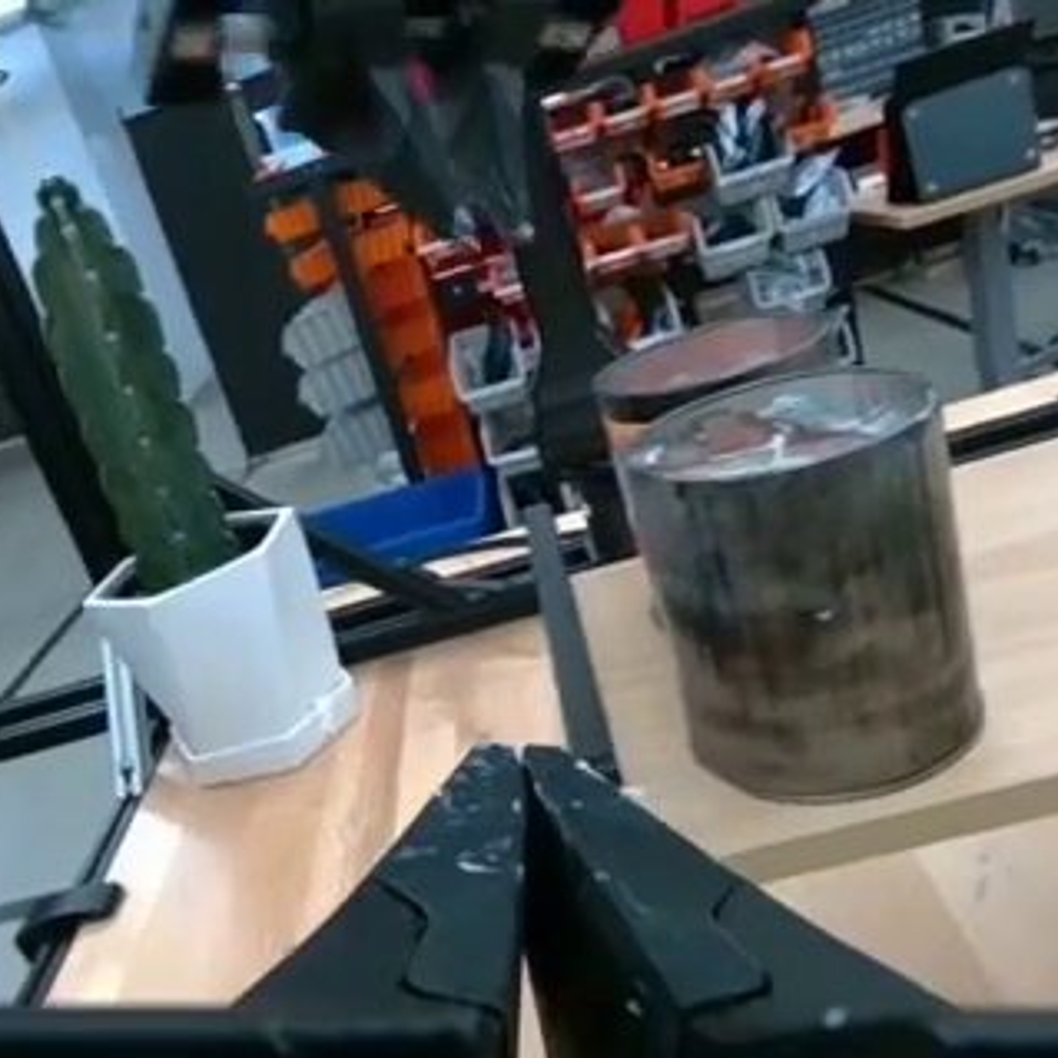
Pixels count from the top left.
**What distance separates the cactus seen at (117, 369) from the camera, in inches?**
25

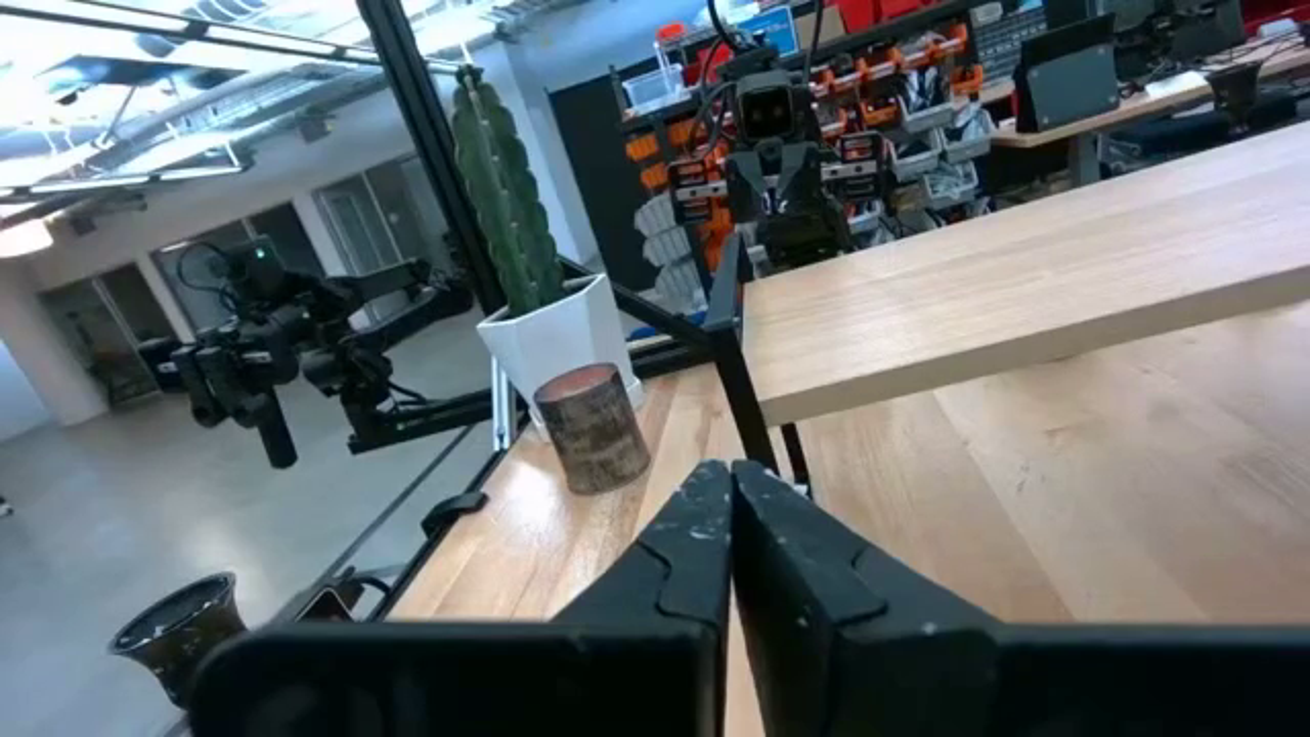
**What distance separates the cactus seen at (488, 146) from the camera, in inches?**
25

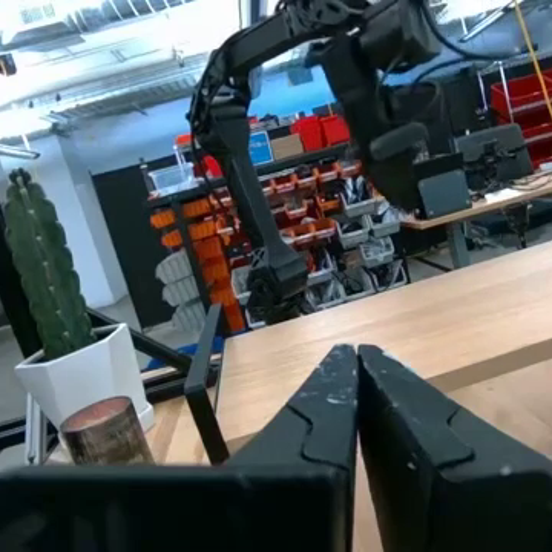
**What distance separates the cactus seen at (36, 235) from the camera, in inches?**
24

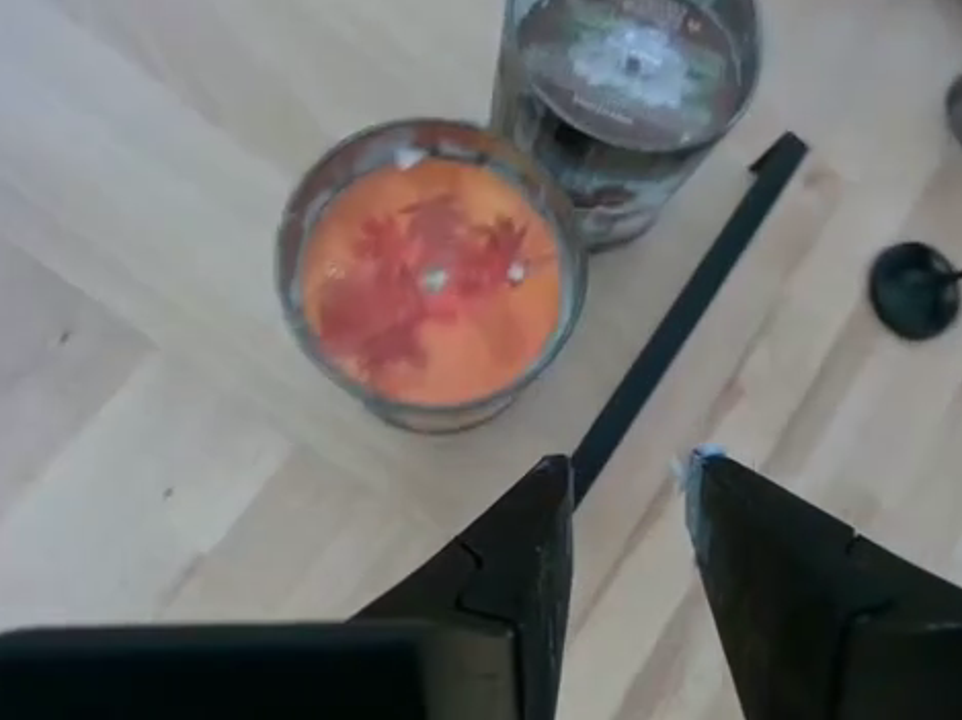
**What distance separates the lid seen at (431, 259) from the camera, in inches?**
7

